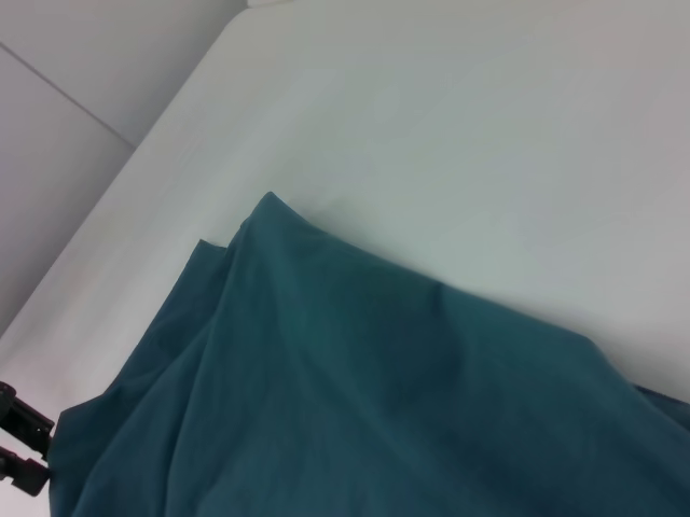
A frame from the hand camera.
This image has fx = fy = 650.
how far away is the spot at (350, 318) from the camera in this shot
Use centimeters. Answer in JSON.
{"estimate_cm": 35.7}
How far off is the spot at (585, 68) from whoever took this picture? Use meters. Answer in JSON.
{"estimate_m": 0.361}
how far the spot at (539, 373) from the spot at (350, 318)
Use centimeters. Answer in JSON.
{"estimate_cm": 11.5}
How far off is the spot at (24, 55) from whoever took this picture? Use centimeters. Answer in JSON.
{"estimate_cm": 69.1}
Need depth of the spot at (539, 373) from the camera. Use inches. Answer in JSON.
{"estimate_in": 10.9}
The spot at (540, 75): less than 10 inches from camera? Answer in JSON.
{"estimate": false}
